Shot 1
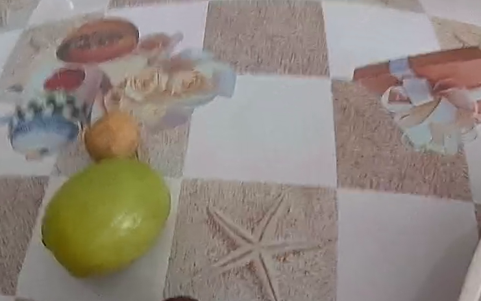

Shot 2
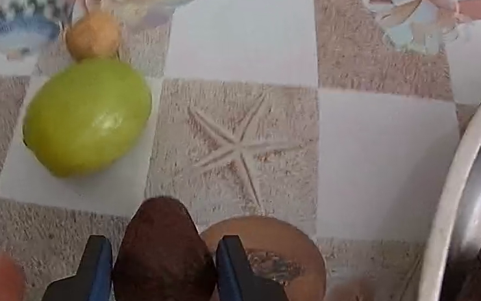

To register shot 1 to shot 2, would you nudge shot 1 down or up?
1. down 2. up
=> 2
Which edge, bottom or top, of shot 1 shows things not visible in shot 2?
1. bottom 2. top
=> 2
